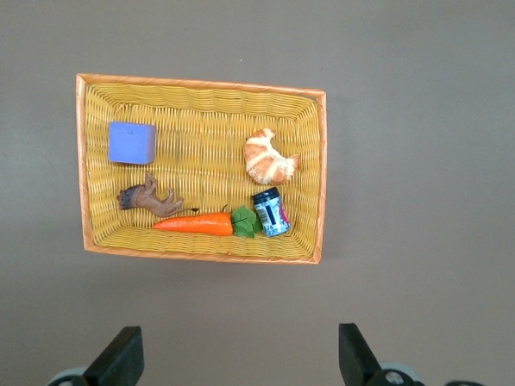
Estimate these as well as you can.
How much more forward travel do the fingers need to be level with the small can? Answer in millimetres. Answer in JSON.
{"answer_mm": 406}
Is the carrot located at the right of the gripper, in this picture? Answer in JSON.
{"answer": false}
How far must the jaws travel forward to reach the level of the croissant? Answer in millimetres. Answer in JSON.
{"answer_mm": 405}
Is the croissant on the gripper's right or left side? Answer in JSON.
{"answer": "right"}
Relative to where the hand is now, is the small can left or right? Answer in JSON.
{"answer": "right"}
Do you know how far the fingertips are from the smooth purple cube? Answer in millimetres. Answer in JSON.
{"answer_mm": 445}
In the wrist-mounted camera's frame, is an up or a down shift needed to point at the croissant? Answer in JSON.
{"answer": "up"}
